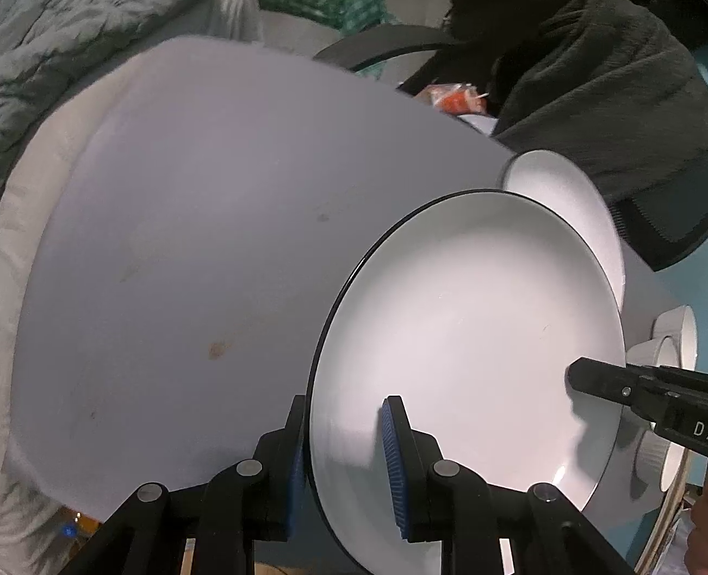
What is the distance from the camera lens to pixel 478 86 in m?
0.878

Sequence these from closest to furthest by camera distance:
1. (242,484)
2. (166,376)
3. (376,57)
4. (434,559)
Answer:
(242,484)
(434,559)
(166,376)
(376,57)

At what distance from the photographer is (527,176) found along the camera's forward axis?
0.756 ft

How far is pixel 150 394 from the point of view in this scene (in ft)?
0.529

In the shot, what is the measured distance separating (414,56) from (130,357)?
144.7cm

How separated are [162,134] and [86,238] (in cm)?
8.5

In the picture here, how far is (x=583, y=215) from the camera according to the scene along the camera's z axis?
253mm

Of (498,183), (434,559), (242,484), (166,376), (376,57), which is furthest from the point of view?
(376,57)

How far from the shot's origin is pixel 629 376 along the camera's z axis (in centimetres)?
11.5

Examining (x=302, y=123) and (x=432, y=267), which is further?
(x=302, y=123)

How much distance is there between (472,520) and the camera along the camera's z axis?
53 millimetres

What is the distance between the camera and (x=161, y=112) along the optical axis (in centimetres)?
18.4

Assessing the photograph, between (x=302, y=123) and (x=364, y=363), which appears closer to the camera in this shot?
(x=364, y=363)

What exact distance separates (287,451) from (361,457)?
0.039 metres

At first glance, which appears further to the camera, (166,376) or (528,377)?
(166,376)

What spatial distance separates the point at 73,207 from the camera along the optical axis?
0.517 ft

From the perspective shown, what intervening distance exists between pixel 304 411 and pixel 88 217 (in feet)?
0.618

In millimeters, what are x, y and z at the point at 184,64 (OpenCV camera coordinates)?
(-130, -179, 193)

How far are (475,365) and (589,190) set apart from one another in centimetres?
23.6

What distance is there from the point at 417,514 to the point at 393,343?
0.220ft

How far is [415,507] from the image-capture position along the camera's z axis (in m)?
0.062

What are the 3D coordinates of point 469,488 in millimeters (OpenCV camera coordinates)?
(27, 46, 63)

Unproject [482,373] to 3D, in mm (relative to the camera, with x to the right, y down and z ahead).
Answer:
(55, 36, 132)
